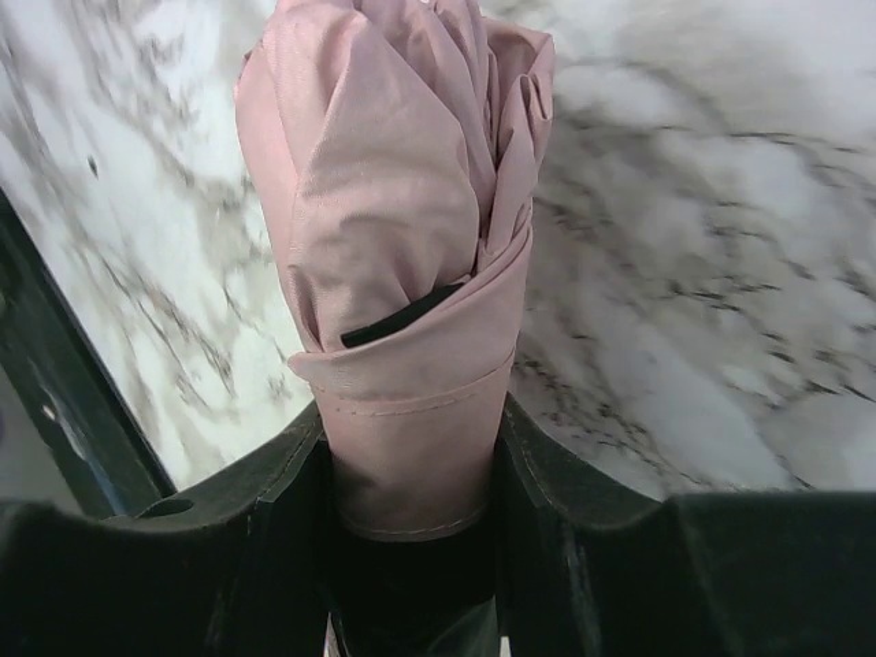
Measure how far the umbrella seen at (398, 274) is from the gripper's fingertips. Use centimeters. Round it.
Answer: approximately 7 cm
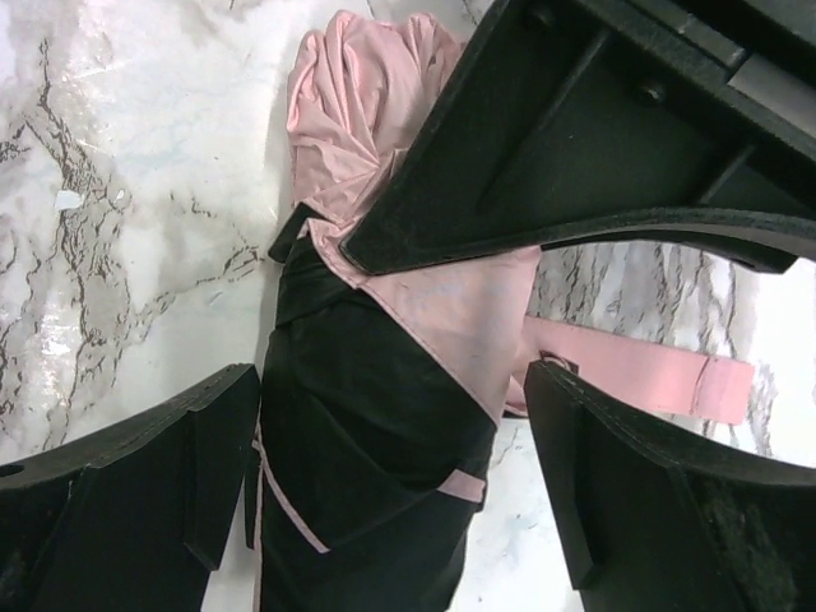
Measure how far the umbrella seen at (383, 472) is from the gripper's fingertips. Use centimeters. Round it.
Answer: approximately 3 cm
